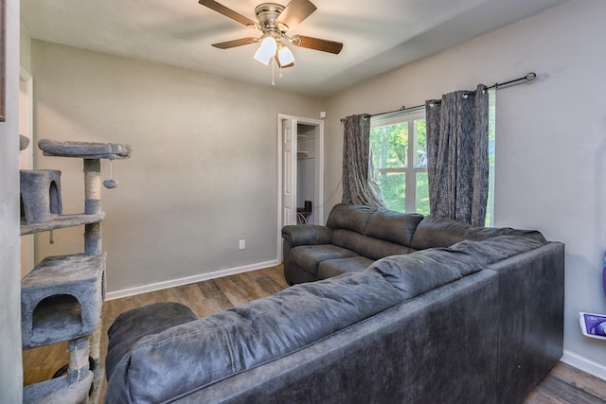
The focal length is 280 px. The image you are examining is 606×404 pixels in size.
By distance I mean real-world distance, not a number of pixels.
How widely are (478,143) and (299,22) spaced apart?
68.4 inches

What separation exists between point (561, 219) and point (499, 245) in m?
0.83

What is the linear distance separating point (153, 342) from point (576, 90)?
2796 millimetres

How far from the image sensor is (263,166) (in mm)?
3914

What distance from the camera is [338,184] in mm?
4137

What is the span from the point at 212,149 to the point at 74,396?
272 cm

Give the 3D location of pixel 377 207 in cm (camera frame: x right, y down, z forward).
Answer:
(92, 7, 348)

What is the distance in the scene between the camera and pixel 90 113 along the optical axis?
2.80 meters

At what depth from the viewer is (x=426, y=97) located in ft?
9.54

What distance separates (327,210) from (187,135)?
88.0 inches

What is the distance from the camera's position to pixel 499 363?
1354mm

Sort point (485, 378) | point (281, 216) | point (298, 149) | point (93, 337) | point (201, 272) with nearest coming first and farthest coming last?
point (485, 378)
point (93, 337)
point (201, 272)
point (281, 216)
point (298, 149)

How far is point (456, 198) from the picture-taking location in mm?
2533

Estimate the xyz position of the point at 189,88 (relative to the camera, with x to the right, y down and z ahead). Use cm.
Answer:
(-133, -134, 331)

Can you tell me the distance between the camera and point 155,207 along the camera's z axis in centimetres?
317

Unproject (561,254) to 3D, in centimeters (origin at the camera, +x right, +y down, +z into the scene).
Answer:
(171, 35, 186)

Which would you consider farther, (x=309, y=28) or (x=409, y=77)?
(x=409, y=77)

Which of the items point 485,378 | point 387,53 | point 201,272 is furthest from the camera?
point 201,272

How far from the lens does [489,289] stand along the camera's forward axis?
1.25 meters

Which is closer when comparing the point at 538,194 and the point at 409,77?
the point at 538,194

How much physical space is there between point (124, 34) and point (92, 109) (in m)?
0.83

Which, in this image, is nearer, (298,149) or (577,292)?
(577,292)

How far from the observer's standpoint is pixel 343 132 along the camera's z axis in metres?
4.02
